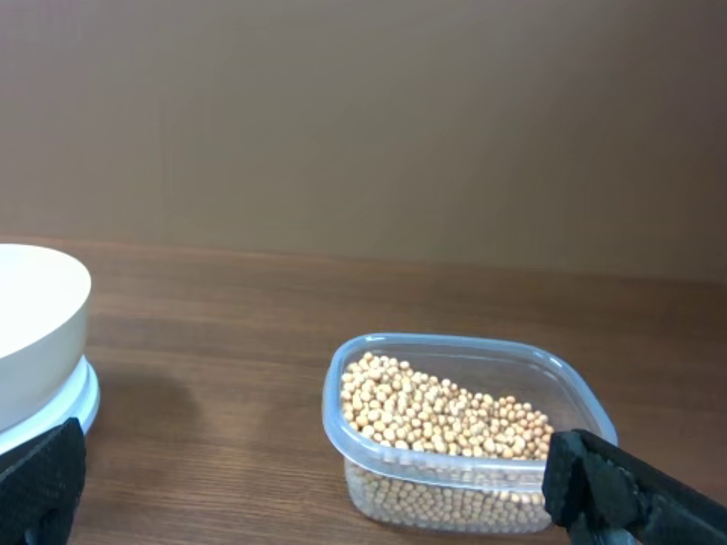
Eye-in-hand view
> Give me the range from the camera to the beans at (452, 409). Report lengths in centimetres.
approx. 31.8 cm
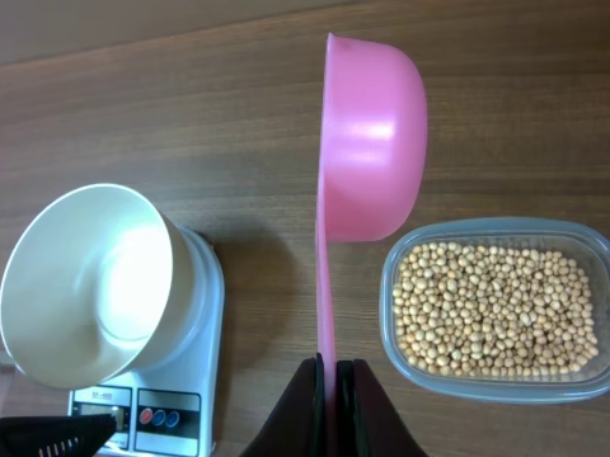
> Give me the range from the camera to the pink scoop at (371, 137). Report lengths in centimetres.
approx. 11.3 cm
